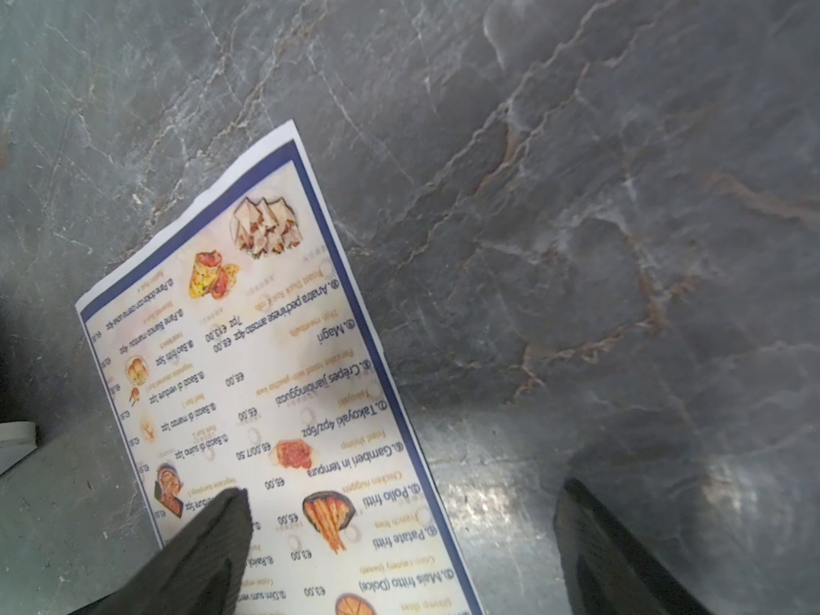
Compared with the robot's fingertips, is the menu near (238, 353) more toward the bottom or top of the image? Top.
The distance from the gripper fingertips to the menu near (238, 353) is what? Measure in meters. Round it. 0.08 m.
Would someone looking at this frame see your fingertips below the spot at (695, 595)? No.
